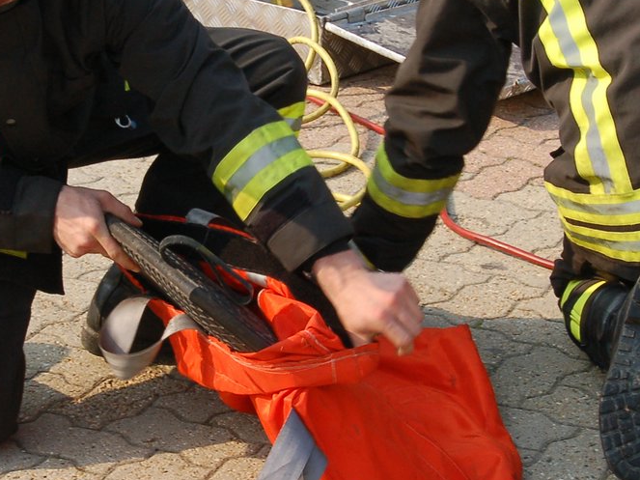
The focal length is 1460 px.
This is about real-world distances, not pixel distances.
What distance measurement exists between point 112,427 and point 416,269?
3.33 feet

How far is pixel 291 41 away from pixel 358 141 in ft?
1.80

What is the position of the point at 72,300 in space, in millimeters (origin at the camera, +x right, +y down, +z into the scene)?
(-661, 163, 3894)

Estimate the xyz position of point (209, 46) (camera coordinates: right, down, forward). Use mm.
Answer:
(-228, -400, 3017)

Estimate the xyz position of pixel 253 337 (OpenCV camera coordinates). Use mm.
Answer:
(-127, 185, 2793)

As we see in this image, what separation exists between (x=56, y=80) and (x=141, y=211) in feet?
1.57

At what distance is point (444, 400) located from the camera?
3085 mm

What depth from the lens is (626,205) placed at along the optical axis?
3003 millimetres

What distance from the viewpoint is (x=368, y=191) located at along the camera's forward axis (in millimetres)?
3267

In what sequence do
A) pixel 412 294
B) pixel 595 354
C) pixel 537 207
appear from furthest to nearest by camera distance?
pixel 537 207 → pixel 595 354 → pixel 412 294

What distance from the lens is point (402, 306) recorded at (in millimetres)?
2663

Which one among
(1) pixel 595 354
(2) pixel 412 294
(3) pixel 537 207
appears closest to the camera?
(2) pixel 412 294

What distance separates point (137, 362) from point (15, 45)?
29.7 inches

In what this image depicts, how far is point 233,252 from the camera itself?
3.31 m

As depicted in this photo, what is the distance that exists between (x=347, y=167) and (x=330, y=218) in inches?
66.5

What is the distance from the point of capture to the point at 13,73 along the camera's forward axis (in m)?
2.99

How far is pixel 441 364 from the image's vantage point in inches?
124

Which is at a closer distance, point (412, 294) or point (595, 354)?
point (412, 294)

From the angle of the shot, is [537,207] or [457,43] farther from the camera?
[537,207]

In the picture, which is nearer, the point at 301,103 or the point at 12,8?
the point at 12,8

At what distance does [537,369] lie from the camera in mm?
3477

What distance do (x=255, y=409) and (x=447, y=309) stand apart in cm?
85

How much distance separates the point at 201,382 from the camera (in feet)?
9.83
